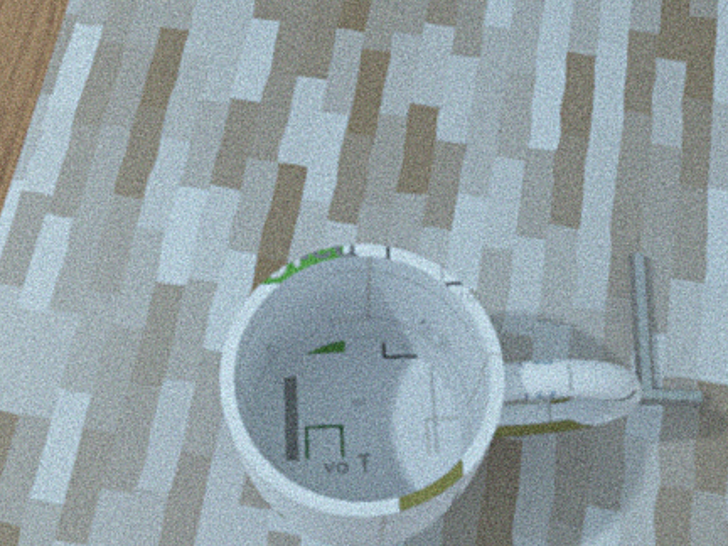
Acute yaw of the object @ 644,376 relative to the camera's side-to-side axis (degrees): 88
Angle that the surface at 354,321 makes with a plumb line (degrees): 5
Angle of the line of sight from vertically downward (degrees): 23
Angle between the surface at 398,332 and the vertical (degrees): 6
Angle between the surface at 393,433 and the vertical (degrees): 90
